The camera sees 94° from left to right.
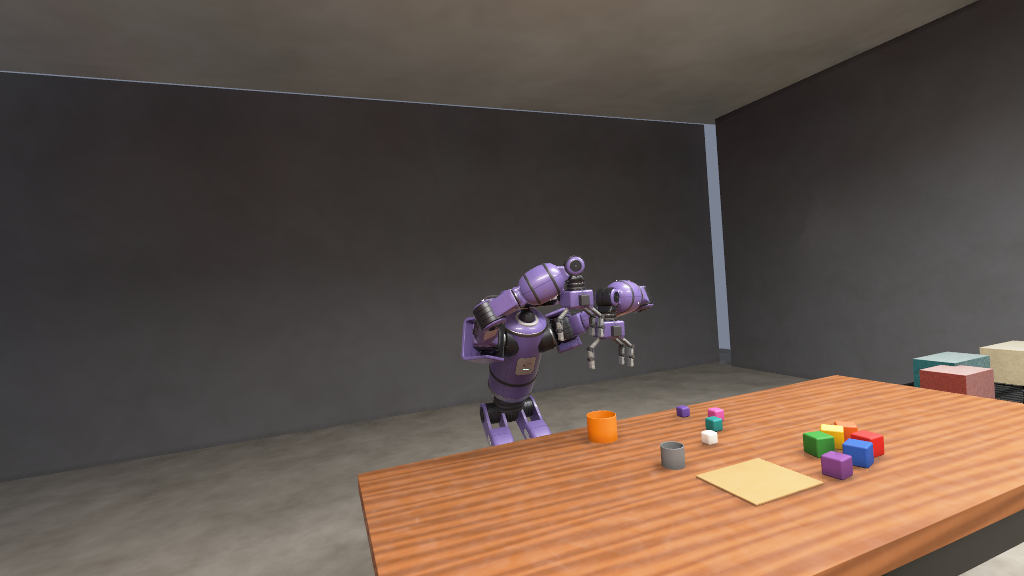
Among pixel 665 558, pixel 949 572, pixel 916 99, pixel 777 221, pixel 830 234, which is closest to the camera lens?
pixel 665 558

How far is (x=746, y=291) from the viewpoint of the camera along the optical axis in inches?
245.43

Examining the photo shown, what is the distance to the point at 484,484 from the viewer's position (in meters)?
1.381

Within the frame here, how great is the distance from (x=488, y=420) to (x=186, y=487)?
2.829 metres

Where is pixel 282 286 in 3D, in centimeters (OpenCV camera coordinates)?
(-231.6, -1.5, 479.9)

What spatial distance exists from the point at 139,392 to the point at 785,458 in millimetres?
5155

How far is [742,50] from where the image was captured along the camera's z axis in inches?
177.51

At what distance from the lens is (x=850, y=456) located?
4.146 ft

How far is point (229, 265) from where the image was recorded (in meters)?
4.629

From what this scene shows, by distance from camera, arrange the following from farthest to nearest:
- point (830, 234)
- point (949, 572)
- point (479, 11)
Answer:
point (830, 234), point (479, 11), point (949, 572)

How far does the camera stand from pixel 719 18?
12.798 ft

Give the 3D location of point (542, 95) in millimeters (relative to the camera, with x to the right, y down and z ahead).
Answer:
(337, -2127, 5255)

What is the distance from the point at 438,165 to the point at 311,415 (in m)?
3.016

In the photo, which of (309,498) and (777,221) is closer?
(309,498)

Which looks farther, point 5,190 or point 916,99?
point 916,99

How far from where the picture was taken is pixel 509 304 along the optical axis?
159.1 cm

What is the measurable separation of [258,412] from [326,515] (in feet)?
7.277

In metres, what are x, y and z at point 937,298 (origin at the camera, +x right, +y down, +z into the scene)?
(3.856, 0.095, 4.309)

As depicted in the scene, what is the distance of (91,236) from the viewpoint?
4233 millimetres

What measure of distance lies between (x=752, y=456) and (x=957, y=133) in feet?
14.688

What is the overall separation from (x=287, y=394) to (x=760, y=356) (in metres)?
5.614

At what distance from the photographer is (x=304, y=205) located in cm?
488.8

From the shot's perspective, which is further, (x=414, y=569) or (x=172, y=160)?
(x=172, y=160)
